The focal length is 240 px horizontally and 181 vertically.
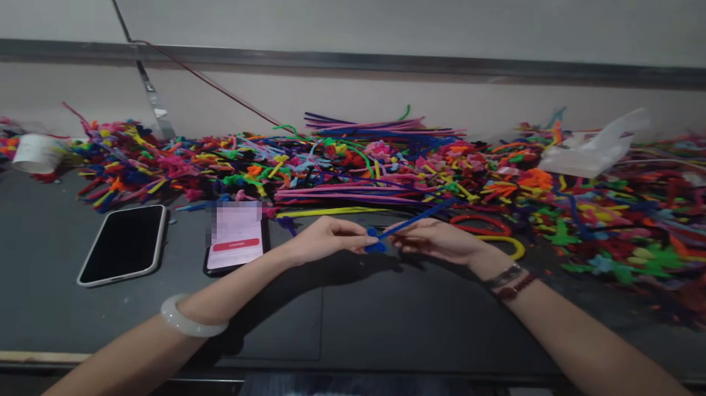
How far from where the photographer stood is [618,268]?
1.110 ft

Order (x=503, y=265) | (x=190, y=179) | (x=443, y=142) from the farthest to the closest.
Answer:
(x=443, y=142) → (x=190, y=179) → (x=503, y=265)

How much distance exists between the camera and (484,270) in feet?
0.980

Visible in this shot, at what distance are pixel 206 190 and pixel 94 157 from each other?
0.917ft

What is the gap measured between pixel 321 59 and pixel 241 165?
37.2cm

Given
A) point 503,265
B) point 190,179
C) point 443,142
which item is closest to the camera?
point 503,265

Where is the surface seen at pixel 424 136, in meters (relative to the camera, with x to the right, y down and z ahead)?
(0.174, -0.204, 0.607)

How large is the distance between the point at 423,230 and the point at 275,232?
21.9 cm

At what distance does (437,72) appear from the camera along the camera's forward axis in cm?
55.2

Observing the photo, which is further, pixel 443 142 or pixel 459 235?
pixel 443 142

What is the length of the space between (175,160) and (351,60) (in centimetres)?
46.6

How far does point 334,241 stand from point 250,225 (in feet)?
0.535

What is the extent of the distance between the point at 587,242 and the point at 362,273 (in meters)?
0.342

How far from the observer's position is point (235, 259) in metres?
0.304

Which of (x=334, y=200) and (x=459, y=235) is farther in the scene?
(x=334, y=200)

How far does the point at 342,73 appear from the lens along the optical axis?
0.560 metres

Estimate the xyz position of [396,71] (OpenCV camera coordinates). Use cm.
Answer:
(9.6, -38.3, 54.8)

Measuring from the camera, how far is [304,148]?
55.4 cm

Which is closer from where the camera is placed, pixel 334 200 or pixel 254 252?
pixel 254 252

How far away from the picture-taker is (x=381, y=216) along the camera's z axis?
1.376ft

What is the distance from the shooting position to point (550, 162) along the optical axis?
1.628 ft

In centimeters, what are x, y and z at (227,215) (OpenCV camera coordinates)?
(-20.7, 4.0, 37.3)

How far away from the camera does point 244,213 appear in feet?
1.236
